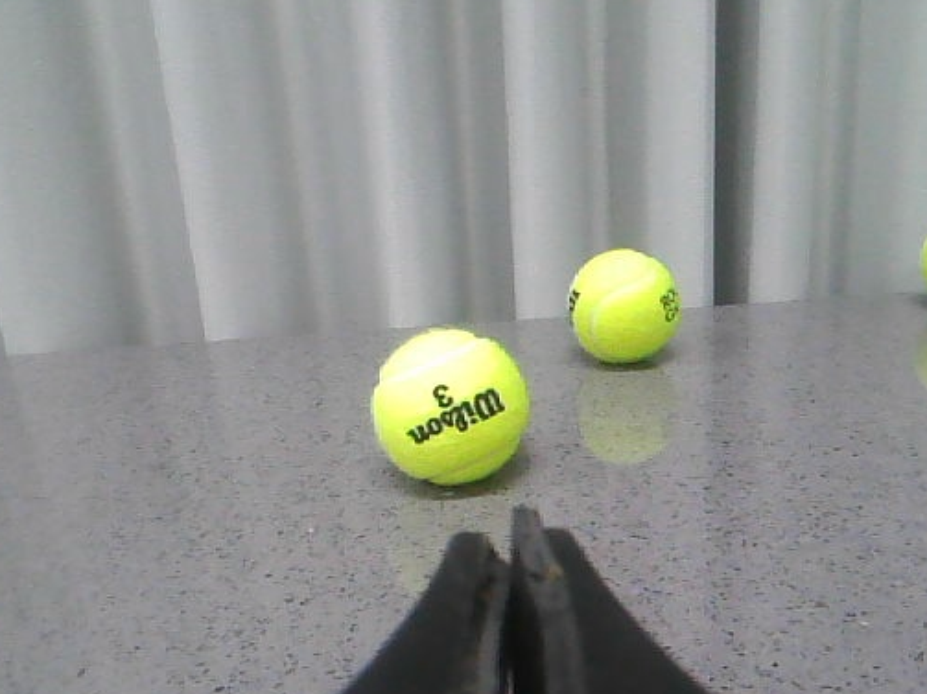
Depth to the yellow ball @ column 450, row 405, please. about 36.8cm
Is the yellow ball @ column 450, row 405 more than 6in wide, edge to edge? no
